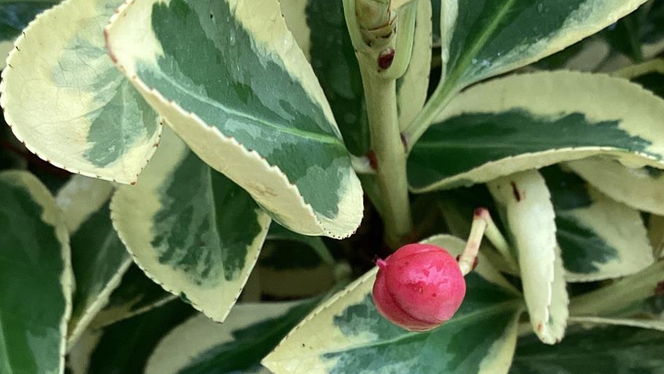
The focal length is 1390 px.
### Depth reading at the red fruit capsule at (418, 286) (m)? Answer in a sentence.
From the lens, the red fruit capsule at (418, 286) is about 0.14 m away.

